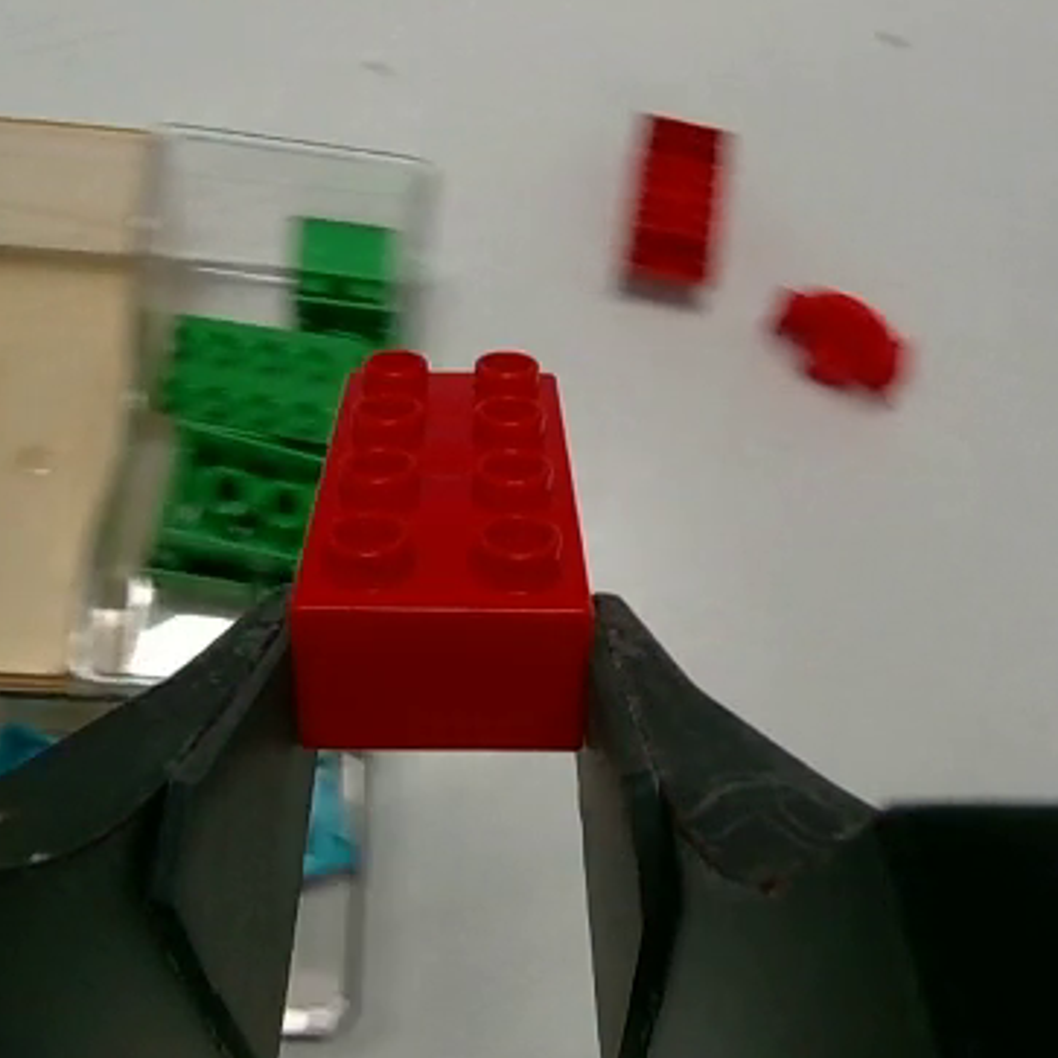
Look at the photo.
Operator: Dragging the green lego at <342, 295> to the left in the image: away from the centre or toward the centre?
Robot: away from the centre
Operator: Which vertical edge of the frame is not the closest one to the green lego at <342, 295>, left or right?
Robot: right
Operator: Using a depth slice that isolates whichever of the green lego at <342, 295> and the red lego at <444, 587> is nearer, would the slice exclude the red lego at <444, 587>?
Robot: no
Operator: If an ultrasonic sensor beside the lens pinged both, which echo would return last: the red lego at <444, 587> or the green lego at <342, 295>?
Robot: the green lego
